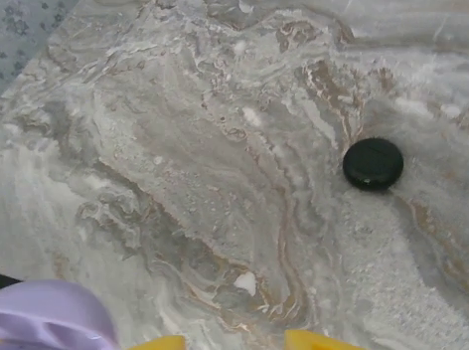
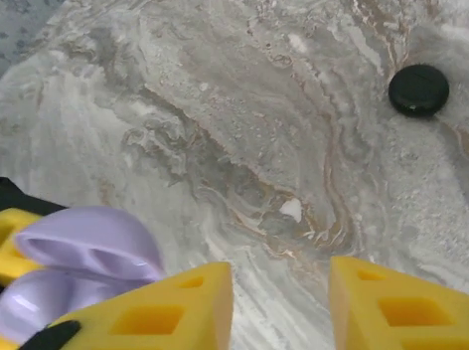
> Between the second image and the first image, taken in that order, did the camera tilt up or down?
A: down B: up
B: up
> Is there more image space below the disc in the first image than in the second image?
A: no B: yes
A: no
